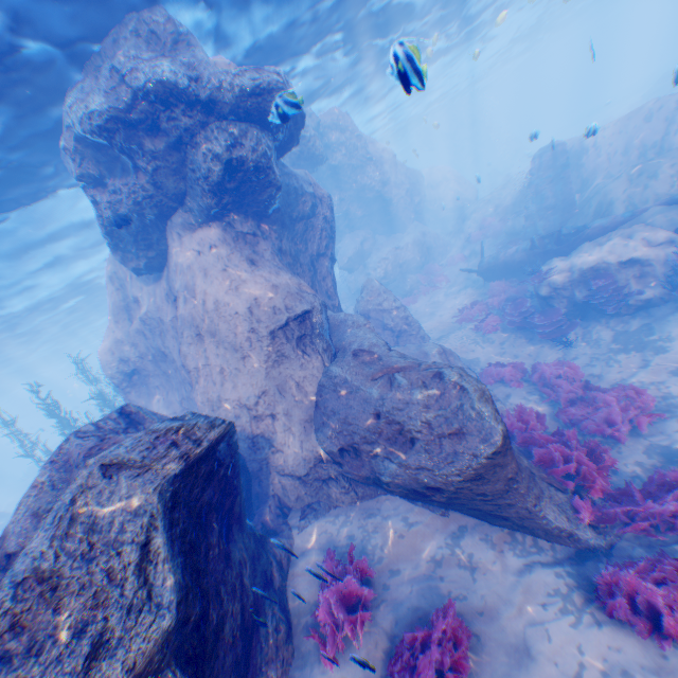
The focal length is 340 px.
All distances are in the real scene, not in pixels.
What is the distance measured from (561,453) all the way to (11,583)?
817 centimetres

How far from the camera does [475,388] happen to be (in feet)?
20.0

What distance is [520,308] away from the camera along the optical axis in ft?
45.0

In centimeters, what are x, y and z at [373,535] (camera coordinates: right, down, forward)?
(68, 389, 670)

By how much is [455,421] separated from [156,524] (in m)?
4.68

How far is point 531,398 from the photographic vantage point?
1011 cm

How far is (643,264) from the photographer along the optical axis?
11000 millimetres

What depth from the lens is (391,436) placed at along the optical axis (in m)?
6.57

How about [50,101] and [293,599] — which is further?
[50,101]

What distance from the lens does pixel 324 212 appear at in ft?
41.4

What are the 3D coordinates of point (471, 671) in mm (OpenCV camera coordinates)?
(1619, 4045, 4129)

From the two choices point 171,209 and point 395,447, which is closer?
point 395,447

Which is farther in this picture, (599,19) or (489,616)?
(599,19)

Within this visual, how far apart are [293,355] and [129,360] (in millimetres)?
8171

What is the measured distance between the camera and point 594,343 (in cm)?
1156

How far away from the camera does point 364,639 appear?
4.86 meters

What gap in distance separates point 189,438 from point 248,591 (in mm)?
2456

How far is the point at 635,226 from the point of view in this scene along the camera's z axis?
12.1 metres

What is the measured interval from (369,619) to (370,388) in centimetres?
378

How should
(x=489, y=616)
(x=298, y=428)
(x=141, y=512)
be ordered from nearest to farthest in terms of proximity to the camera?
(x=141, y=512)
(x=489, y=616)
(x=298, y=428)

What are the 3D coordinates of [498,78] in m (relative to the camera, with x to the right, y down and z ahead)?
(26.34, -42.96, 56.00)

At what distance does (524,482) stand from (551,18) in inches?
2072

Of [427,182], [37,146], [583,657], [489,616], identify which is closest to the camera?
[583,657]
